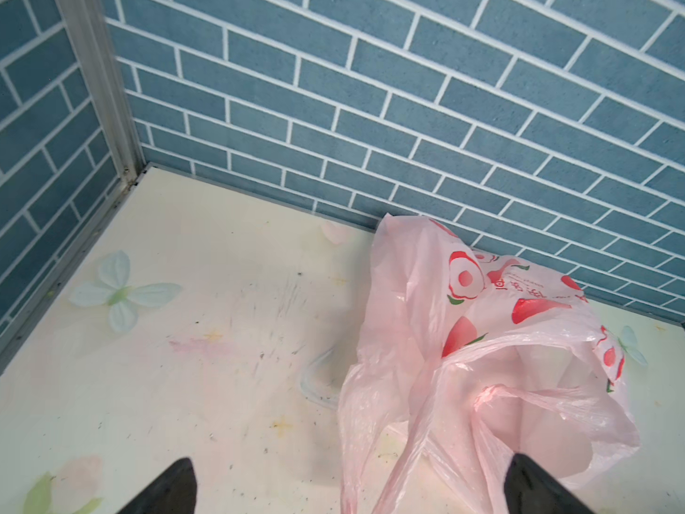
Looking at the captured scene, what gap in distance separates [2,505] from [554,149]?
73.2cm

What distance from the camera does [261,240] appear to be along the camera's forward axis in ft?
1.677

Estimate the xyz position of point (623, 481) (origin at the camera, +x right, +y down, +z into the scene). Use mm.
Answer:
(419, 311, 432)

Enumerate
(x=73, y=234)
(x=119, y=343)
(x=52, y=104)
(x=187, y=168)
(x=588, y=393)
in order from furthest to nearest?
(x=187, y=168), (x=73, y=234), (x=52, y=104), (x=119, y=343), (x=588, y=393)

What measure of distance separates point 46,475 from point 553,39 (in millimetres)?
681

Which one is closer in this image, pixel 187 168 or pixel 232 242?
pixel 232 242

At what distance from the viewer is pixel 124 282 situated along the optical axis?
0.420 metres

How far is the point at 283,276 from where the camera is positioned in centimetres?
48.3

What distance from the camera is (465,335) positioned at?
0.339m

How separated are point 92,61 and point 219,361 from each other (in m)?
0.405

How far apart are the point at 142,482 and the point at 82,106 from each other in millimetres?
464

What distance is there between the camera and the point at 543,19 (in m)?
0.369

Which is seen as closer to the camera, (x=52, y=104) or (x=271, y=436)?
(x=271, y=436)

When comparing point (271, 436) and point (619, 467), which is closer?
point (271, 436)

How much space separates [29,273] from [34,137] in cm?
15.9

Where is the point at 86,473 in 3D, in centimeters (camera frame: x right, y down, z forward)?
(-25.0, 19.8, 29.6)

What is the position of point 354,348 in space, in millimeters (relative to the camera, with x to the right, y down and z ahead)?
(17, 125, 443)

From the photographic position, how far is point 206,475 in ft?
1.042

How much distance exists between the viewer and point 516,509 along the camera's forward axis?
81mm

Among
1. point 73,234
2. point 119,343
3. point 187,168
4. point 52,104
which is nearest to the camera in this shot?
point 119,343

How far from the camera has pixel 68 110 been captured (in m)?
0.446

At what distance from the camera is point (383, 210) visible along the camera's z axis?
58.6 centimetres

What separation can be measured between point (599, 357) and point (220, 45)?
0.560 m
